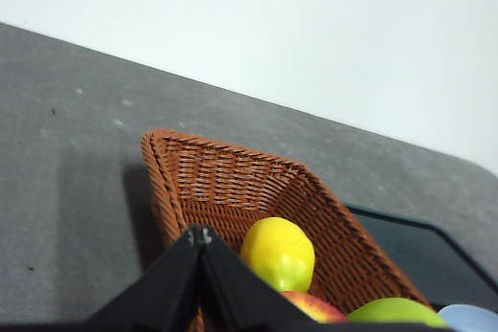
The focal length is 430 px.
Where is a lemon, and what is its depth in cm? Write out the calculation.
Location: (278, 252)
Opposite edges: (249, 229), (312, 276)
Apparent size = √((312 - 249)² + (276 - 229)²) = 79 px
True size ≈ 5.7 cm
Depth = focal length · true size / apparent size = 430 · 5.7 / 79 = 31.0 cm
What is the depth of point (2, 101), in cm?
46.3
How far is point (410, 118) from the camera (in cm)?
99.9
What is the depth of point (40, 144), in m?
0.420
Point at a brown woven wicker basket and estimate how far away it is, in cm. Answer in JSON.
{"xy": [223, 185], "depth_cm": 43.4}
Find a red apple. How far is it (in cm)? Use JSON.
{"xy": [318, 309], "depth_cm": 23.8}
